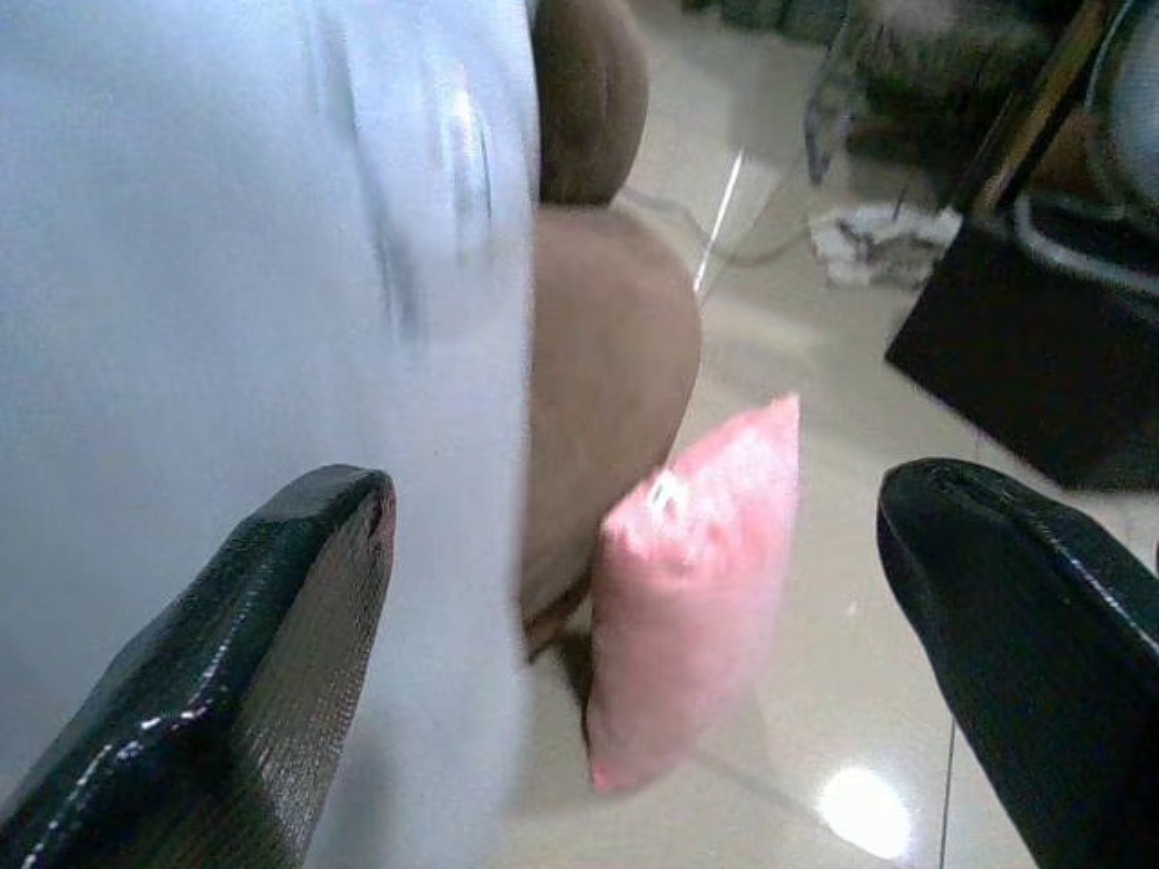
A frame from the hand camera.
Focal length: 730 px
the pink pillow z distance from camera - 0.612m
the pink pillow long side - 0.380m
